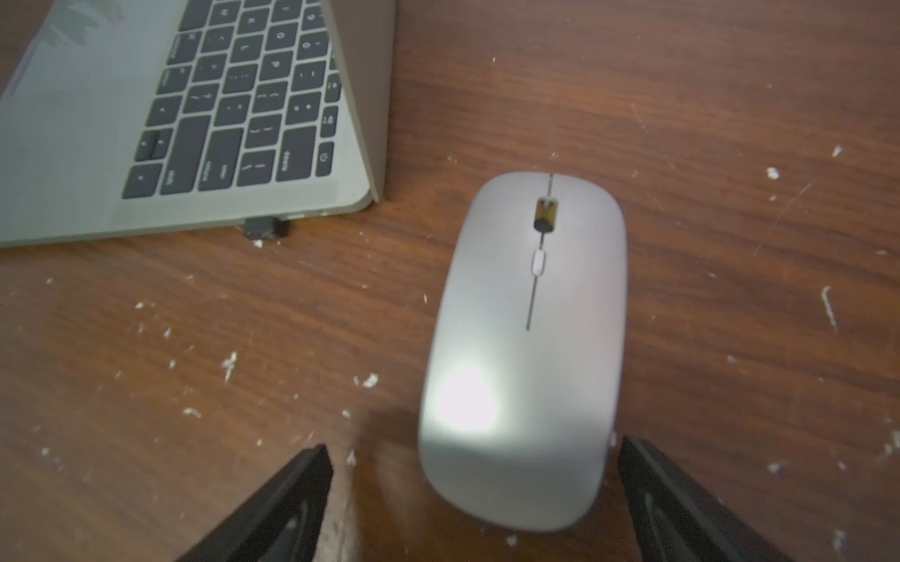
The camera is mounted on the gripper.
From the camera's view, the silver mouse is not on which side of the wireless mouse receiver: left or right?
Left.

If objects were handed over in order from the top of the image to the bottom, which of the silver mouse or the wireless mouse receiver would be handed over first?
The wireless mouse receiver.

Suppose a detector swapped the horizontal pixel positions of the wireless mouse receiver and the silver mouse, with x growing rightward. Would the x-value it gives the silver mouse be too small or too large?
Too small.

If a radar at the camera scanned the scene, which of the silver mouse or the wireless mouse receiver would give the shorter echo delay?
The silver mouse.

